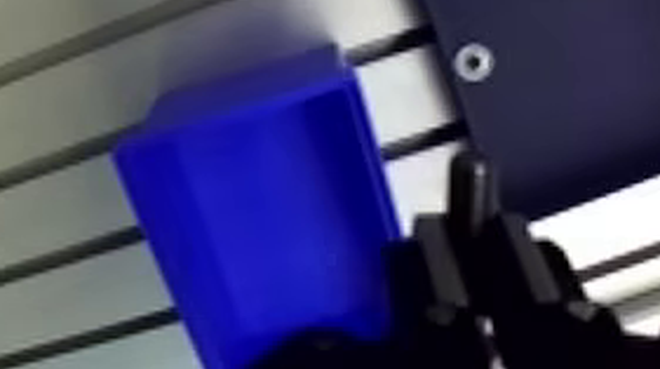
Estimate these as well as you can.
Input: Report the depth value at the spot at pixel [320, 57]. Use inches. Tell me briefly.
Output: From the lens, the spot at pixel [320, 57] is about 15.5 in away.
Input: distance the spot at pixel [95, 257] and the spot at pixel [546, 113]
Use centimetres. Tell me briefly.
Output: The distance from the spot at pixel [95, 257] to the spot at pixel [546, 113] is 23.7 cm.
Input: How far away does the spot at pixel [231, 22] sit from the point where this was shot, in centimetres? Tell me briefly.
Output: Seen from the camera, the spot at pixel [231, 22] lies at a depth of 41.0 cm.
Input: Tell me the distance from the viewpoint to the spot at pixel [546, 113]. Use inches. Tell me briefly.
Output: In camera coordinates, the spot at pixel [546, 113] has a depth of 16.6 in.
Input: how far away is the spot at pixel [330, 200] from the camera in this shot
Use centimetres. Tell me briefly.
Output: From the viewpoint of this photo, the spot at pixel [330, 200] is 44.2 cm away.
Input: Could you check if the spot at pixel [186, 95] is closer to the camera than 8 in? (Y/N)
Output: N
